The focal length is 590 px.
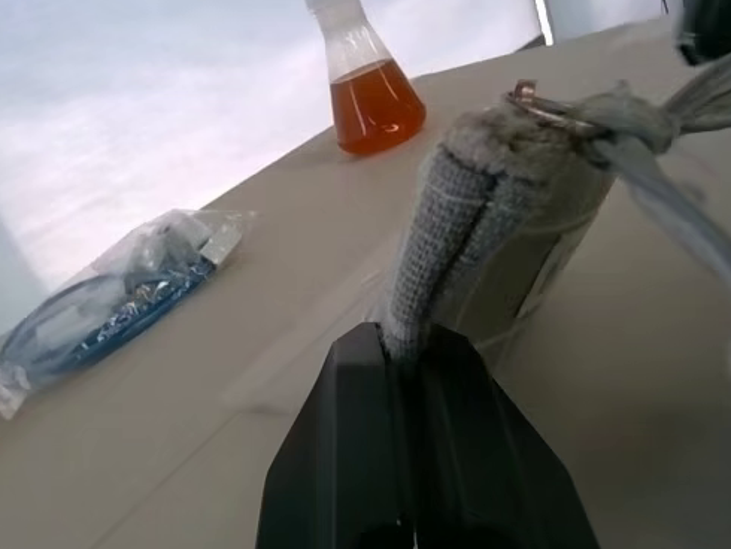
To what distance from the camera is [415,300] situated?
7.7 centimetres

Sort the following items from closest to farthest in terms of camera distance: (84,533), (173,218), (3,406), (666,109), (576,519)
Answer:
(576,519) < (666,109) < (84,533) < (3,406) < (173,218)

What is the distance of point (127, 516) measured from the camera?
0.28m

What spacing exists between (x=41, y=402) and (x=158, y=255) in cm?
16.4

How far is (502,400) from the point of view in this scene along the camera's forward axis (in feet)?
0.23

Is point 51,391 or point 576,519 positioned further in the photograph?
point 51,391

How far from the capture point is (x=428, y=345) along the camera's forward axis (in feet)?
0.25

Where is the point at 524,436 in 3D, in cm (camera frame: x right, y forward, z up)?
(1.8, 6.8, -1.9)

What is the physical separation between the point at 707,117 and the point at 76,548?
0.31 meters

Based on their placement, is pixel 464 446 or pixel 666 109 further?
pixel 666 109

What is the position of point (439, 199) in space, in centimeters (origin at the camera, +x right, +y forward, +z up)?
(0.9, 7.3, 0.9)

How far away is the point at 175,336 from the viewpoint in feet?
1.47

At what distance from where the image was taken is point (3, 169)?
2.514ft

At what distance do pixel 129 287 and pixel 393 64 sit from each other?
36.4 centimetres

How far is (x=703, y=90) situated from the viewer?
91 mm

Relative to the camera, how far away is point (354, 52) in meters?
0.62

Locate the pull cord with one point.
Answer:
(695, 221)

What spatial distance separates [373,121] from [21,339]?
1.343ft
